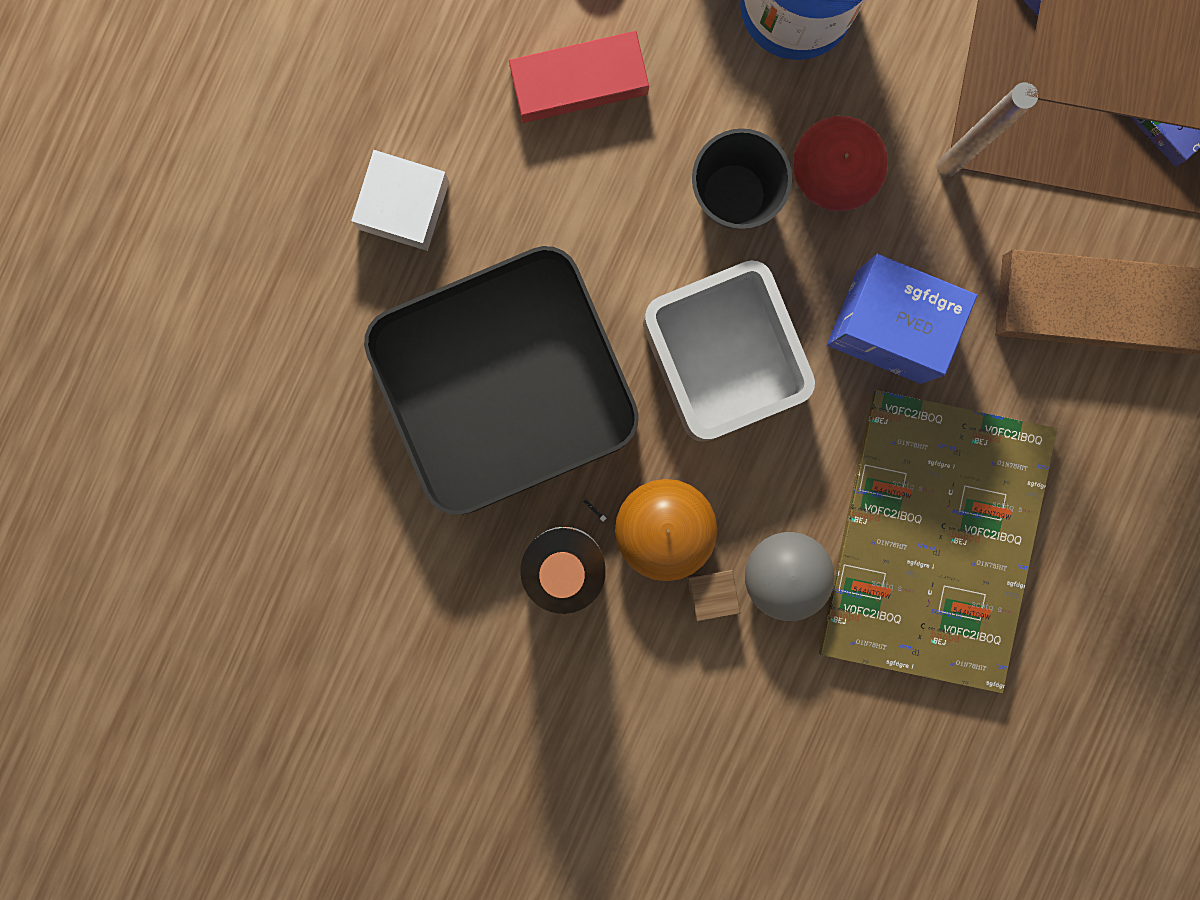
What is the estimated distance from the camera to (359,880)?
1786 millimetres

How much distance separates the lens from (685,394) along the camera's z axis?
172.5cm

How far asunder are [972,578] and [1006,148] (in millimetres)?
329

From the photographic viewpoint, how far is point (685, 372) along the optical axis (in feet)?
5.883

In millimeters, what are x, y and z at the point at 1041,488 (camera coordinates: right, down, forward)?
(333, 29, 1776)

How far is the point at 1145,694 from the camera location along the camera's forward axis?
1794 millimetres

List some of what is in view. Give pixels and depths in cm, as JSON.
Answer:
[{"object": "bottle", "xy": [563, 570], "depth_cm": 156.1}, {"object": "ball", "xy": [789, 576], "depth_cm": 172.7}]

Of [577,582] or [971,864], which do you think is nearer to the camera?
[577,582]

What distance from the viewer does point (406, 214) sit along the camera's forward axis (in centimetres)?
174.2

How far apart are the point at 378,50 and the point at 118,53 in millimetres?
198

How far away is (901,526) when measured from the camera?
177.5cm

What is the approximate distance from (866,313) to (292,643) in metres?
0.502

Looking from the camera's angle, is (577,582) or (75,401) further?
(75,401)

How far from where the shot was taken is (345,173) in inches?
70.77

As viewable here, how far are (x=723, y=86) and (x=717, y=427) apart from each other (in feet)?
0.894

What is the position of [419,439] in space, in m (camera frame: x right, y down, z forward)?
(-0.137, -0.008, 1.790)

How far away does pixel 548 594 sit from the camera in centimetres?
162.0
